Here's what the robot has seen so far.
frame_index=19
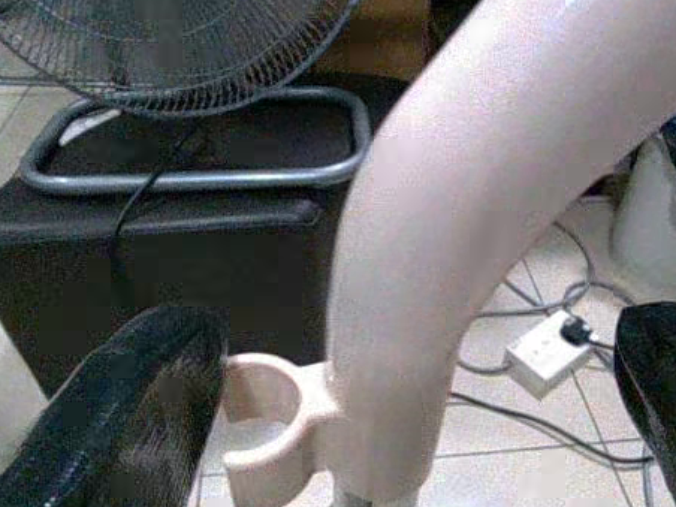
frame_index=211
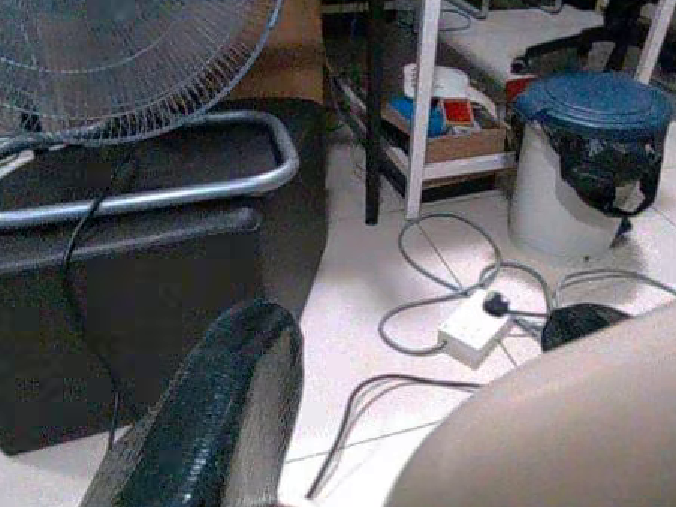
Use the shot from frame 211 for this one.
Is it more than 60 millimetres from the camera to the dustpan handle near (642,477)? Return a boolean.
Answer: false
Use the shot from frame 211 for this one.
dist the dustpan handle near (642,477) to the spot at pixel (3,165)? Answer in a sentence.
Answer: As the crow flies, the dustpan handle near (642,477) to the spot at pixel (3,165) is 954 millimetres.
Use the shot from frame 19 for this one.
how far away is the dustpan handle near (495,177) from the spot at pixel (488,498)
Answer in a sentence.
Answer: Measured in 3D, the distance from the spot at pixel (488,498) to the dustpan handle near (495,177) is 758 millimetres.
